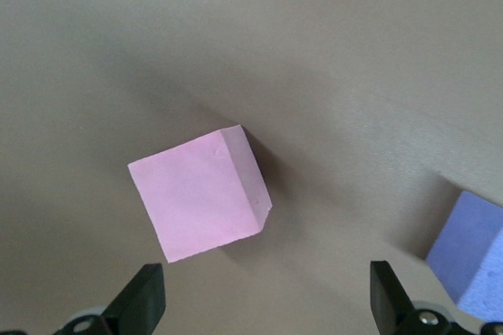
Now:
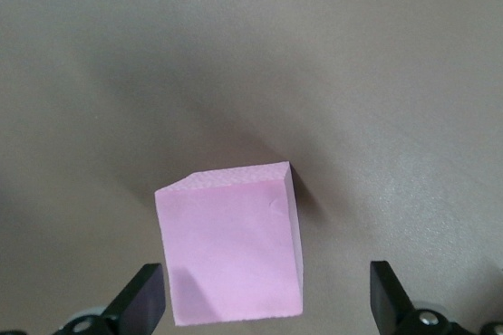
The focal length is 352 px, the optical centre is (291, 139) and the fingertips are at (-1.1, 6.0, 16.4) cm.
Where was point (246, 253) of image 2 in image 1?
[207, 194]
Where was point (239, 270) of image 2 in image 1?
[204, 208]
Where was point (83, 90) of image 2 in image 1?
[65, 107]
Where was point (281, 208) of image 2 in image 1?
[224, 153]
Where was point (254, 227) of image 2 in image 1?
[208, 173]
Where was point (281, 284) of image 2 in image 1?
[239, 212]
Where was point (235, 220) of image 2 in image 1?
[192, 171]
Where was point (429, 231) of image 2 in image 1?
[369, 154]
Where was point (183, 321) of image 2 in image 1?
[173, 258]
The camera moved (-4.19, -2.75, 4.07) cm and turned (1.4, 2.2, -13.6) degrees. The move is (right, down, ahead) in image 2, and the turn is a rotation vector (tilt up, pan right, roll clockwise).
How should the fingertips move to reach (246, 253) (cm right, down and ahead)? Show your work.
Same point in image 1: (207, 194)
Lens distortion: small
With the camera's turn undone = (207, 194) rotated by (-1.4, -2.2, 13.6) degrees = (181, 180)
Shift in y = 180 − 253 = -73 px
Pixels from centre = 180 − 139 = 41 px
Depth = (focal length × move down − pixels from centre × move ahead) ÷ shift = (352 × (-2.75) − 41 × 4.07) ÷ (-73) = (-968 − 166.87) ÷ (-73) = -1134.87 ÷ (-73) = 15.5 cm
Right of the camera = (x − centre x) × depth ÷ focal length = (246 − 291) × 15.5 ÷ 352 = -2.0 cm
Down from the camera = (y − centre y) × depth ÷ focal length = (253 − 139) × 15.5 ÷ 352 = 5.0 cm
Offset = (right, down, depth) − fingertips = (-2.0, 5.0, 15.5) − (-1.1, 6.0, 16.4) = (-0.9, -1.0, -0.9) cm
If I closed now, would that point be between the fingertips? yes
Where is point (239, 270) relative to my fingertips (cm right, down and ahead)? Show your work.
Same point in image 1: (204, 208)
Lens distortion: small
With the camera's turn undone = (204, 208) rotated by (-1.4, -2.2, 13.6) degrees = (174, 193)
Shift in y = 193 − 270 = -77 px
Pixels from centre = 193 − 139 = 54 px
Depth = (focal length × move down − pixels from centre × move ahead) ÷ shift = (352 × (-2.75) − 54 × 4.07) ÷ (-77) = (-968 − 219.78) ÷ (-77) = -1187.78 ÷ (-77) = 15.4 cm
Right of the camera = (x − centre x) × depth ÷ focal length = (239 − 291) × 15.4 ÷ 352 = -2.3 cm
Down from the camera = (y − centre y) × depth ÷ focal length = (270 − 139) × 15.4 ÷ 352 = 5.7 cm
Offset = (right, down, depth) − fingertips = (-2.3, 5.7, 15.4) − (-1.1, 6.0, 16.4) = (-1.2, -0.3, -1.0) cm
If I closed now, would that point be between the fingertips? yes
